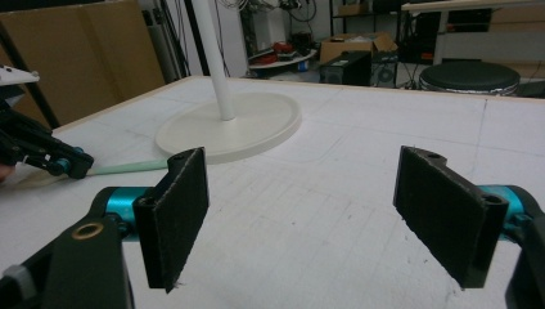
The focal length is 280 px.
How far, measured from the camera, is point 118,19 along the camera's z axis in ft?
5.953

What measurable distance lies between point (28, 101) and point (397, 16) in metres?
3.034

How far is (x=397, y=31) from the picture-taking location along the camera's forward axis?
272.3 cm

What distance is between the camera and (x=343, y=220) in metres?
0.219

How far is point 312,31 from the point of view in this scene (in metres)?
3.463

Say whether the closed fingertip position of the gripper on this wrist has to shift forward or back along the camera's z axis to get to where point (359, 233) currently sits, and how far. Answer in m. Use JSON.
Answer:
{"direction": "forward", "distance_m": 0.093}

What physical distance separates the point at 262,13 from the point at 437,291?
320.1 centimetres

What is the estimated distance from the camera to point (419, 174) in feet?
0.293

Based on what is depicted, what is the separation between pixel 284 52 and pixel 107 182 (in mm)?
2915

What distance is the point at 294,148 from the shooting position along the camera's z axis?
1.069ft

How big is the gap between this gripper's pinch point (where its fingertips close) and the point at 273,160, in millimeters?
198

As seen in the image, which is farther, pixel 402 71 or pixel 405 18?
pixel 405 18

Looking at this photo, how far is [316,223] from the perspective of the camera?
0.722ft

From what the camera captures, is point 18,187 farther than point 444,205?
Yes

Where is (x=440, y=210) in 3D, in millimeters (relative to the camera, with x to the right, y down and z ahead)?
(48, 16, 79)

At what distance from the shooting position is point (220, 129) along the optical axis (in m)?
0.376

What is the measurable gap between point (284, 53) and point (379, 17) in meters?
1.073

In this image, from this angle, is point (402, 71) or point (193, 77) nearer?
point (193, 77)

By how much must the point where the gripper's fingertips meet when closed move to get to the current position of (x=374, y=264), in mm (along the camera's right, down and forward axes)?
(58, 66, 70)

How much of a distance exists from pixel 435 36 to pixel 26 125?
2998 millimetres

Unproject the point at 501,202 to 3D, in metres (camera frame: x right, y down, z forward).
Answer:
(0.052, 0.011, 0.063)

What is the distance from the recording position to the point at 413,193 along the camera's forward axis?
9.3 cm

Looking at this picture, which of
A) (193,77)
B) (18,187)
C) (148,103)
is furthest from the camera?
(193,77)

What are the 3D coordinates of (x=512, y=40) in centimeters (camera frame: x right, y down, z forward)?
(125.9, -59.5, 146.0)

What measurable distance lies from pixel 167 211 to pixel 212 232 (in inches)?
6.49

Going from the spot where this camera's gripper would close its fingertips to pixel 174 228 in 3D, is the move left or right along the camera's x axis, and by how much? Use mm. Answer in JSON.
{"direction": "left", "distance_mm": 36}

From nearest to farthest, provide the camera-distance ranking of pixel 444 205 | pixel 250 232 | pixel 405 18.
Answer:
1. pixel 444 205
2. pixel 250 232
3. pixel 405 18
